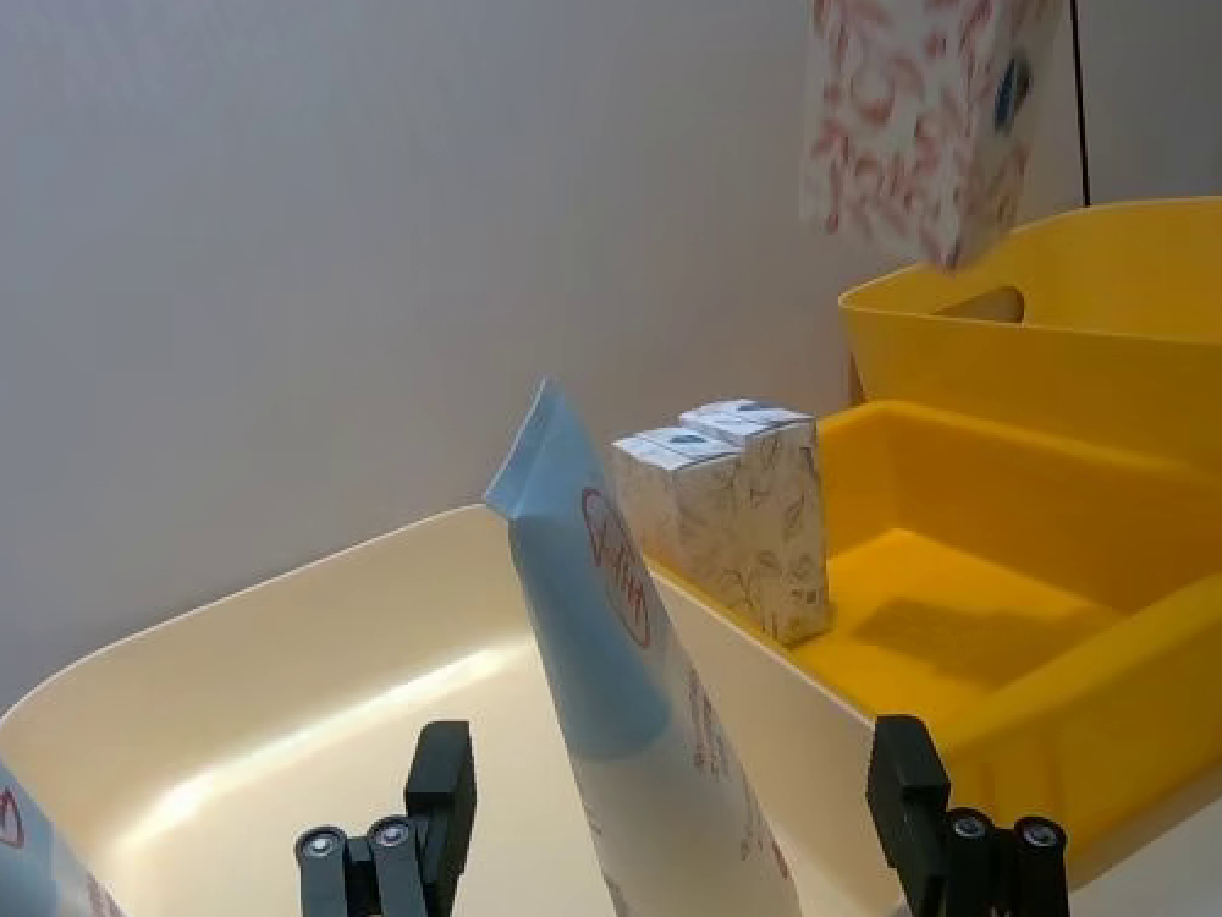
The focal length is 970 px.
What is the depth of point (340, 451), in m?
0.449
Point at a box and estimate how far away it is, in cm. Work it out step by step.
Position in the image: (780, 536)
Opposite edges: (740, 401), (823, 628)
Apparent span = sqrt((823 - 740)**2 + (628 - 401)**2) = 242 px
Actual span ~ 10.6 cm
Depth = focal length * actual span / apparent span = 970 * 10.6 / 242 = 42.5 cm
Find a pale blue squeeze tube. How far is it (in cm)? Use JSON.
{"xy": [695, 866], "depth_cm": 21.7}
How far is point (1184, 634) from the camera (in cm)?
25.6
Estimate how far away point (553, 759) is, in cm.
40.5
